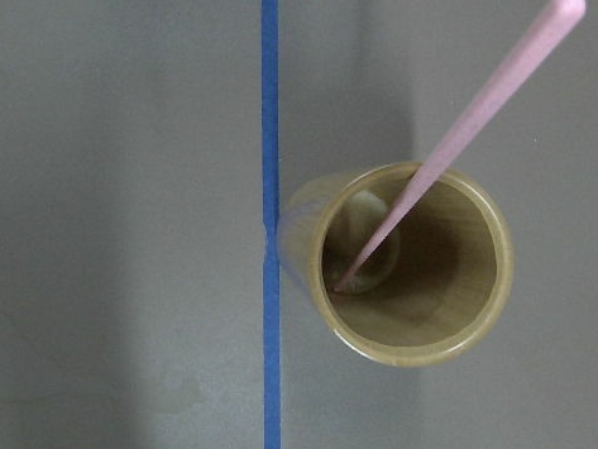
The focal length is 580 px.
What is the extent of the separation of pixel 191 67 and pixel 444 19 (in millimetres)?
155

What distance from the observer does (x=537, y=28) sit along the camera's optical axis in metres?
0.148

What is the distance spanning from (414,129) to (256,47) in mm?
107

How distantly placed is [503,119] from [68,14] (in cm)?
26.7

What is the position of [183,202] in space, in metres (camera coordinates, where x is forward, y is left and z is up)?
(0.345, 0.069, 0.013)

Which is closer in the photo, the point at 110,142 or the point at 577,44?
the point at 110,142

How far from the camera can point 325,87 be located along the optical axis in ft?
1.154

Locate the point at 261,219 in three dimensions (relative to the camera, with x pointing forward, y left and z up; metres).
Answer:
(0.352, 0.023, 0.003)

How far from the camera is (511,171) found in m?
0.371

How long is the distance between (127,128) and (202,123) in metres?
0.045

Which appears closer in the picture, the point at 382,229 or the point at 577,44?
the point at 382,229

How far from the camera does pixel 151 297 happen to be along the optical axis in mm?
346

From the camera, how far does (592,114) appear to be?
375 millimetres

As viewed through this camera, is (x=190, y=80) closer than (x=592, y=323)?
Yes

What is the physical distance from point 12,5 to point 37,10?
14mm

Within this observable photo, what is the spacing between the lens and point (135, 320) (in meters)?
0.346

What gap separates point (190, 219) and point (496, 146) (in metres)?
0.193

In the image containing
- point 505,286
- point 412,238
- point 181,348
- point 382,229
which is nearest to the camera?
point 505,286

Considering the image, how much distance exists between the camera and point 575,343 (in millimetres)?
384

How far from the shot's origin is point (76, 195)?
0.336 m

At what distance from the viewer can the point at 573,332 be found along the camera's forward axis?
384 millimetres

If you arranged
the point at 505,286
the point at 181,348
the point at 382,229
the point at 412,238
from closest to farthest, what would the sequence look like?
the point at 505,286 < the point at 382,229 < the point at 412,238 < the point at 181,348

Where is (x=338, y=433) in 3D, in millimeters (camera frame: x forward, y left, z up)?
(366, -24, -130)
